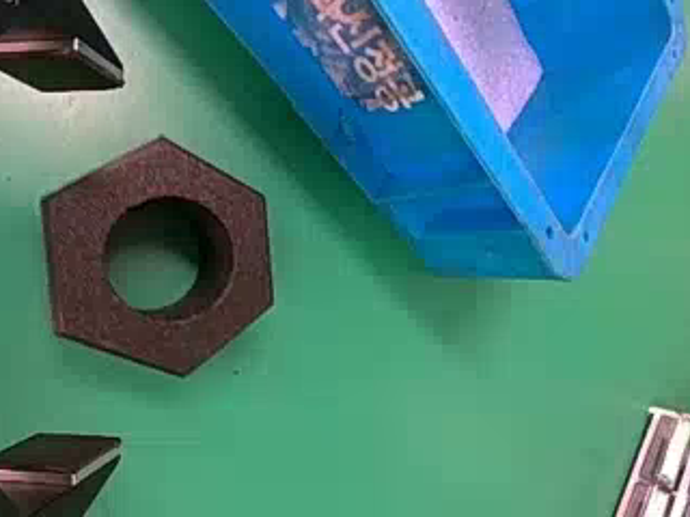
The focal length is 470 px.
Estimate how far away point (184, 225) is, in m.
0.238
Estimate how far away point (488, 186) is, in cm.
21.9
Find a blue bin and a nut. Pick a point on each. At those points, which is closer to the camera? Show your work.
Blue bin: at (430, 203), depth ≈ 27.2 cm
Nut: at (78, 253), depth ≈ 16.6 cm
Depths: 16.6 < 27.2
Closer to the camera: nut
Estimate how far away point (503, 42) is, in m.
0.362
